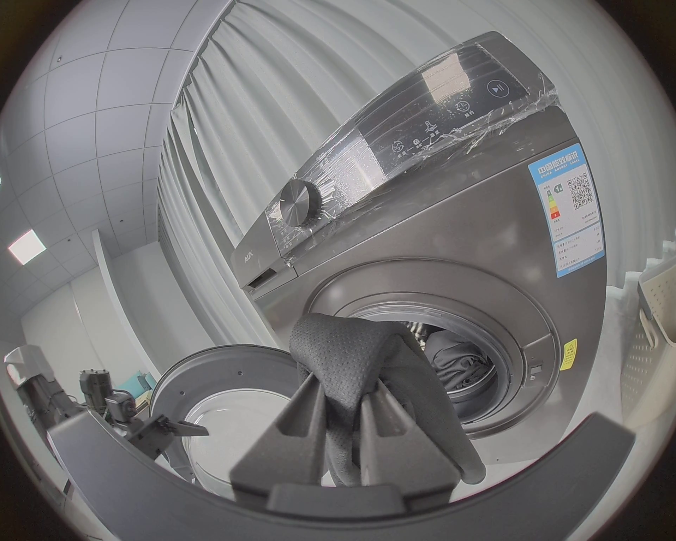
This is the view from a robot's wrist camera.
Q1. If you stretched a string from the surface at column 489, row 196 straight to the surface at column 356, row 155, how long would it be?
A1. The straight-line distance between the surface at column 489, row 196 and the surface at column 356, row 155 is 13.3 cm.

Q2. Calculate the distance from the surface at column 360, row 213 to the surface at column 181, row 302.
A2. The straight-line distance between the surface at column 360, row 213 and the surface at column 181, row 302 is 459.4 cm.

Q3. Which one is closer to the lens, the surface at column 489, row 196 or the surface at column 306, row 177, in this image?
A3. The nearer to the camera, of the surface at column 489, row 196 and the surface at column 306, row 177, is the surface at column 489, row 196.

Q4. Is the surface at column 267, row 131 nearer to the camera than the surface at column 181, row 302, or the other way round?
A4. Between the surface at column 181, row 302 and the surface at column 267, row 131, the lens is nearest to the surface at column 267, row 131.

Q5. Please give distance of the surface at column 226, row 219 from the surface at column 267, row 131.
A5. The distance separating the surface at column 226, row 219 and the surface at column 267, row 131 is roughly 71.8 cm.

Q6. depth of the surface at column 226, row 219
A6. The depth of the surface at column 226, row 219 is 122.5 cm.

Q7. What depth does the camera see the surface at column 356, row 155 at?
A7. The surface at column 356, row 155 appears at a camera distance of 17.0 cm.

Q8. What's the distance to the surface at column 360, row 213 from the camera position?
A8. The depth of the surface at column 360, row 213 is 19.3 cm.

